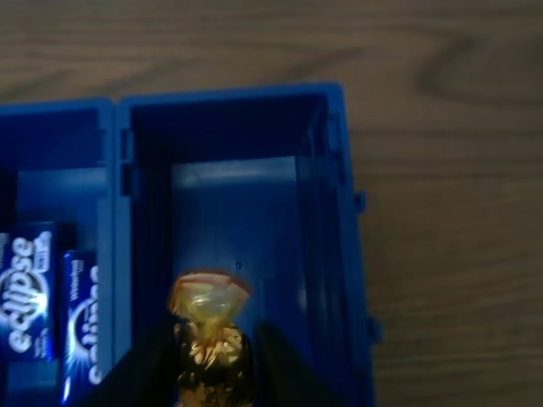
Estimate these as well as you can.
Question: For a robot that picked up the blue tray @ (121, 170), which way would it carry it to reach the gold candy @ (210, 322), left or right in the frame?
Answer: Right

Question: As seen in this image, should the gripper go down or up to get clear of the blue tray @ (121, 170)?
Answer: Down

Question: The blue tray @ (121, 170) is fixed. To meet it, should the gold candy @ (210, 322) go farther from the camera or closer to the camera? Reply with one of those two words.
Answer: Farther

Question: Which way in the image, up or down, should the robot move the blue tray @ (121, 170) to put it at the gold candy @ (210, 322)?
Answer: Down

